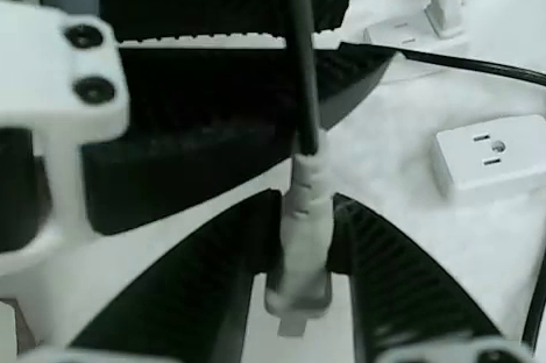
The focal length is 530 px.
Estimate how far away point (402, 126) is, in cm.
25.8
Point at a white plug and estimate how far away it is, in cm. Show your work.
Pixel: (504, 157)
Opposite edges: (495, 120), (512, 194)
Size in pixels = sqrt((512 - 495)^2 + (194 - 120)^2) = 76 px
Real size ≈ 3.1 cm
Depth = focal length * real size / size in pixels = 530 * 3.1 / 76 = 21.6 cm
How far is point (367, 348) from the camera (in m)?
0.08
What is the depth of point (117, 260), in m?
0.23
